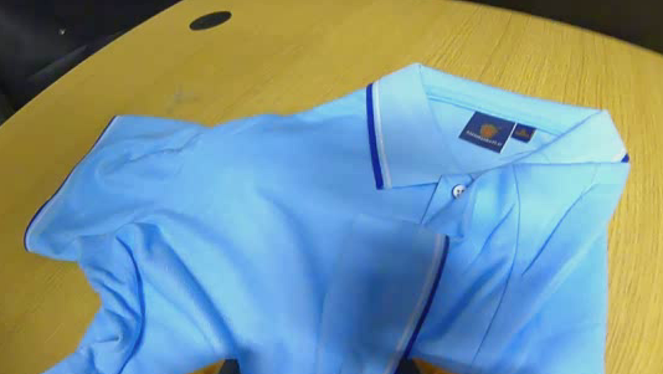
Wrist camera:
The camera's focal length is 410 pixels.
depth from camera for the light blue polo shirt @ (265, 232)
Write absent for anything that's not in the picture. 19.3 centimeters
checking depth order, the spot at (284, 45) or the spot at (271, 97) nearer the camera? the spot at (271, 97)
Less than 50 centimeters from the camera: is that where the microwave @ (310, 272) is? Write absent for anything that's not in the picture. absent
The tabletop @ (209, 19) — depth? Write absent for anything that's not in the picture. 41.2 centimeters
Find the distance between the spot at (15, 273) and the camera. 19.5 centimeters
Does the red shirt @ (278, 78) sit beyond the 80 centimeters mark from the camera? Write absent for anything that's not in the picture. absent
